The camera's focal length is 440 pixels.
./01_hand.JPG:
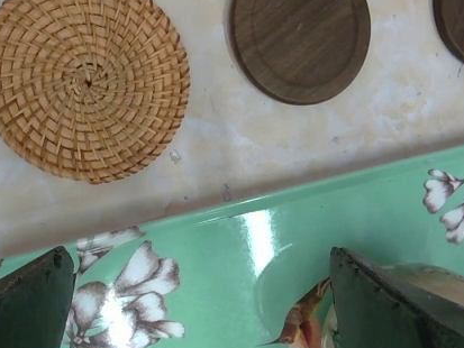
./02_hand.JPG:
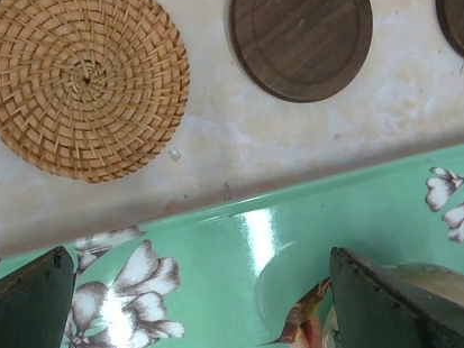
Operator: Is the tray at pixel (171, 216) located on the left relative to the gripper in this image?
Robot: Yes.
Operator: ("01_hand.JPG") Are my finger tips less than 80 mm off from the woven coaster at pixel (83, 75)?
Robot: No.
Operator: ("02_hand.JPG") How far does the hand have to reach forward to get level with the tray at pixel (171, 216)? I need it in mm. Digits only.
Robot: 66
